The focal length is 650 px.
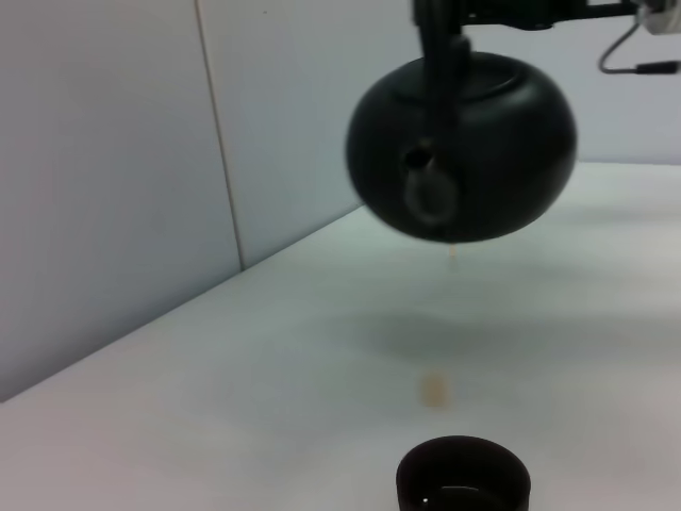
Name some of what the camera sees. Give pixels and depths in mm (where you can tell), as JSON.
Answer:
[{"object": "teapot", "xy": [468, 149]}, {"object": "teacup", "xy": [464, 483], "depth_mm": 274}, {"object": "grey panelled wall", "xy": [128, 160], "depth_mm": 468}]

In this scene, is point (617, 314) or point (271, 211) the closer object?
point (617, 314)

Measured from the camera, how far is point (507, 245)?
0.555 meters

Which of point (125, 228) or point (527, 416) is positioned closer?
point (527, 416)

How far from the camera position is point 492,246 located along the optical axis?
55.6cm

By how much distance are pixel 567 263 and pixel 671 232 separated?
0.105 meters

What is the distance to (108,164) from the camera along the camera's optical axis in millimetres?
456

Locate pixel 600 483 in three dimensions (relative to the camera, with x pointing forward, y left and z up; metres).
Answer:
(0.281, -0.115, -0.097)

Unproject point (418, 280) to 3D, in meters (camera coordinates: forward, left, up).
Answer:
(0.506, -0.067, -0.018)

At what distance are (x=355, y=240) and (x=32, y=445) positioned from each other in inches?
13.27

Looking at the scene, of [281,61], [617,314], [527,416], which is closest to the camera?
[527,416]

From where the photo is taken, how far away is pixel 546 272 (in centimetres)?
49.3

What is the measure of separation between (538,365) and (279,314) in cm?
19.0

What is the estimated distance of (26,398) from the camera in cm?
40.6

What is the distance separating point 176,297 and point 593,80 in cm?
52.4

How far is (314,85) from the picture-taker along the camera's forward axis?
622mm

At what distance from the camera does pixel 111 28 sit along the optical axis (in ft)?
1.454

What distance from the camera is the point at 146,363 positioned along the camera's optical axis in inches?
16.96
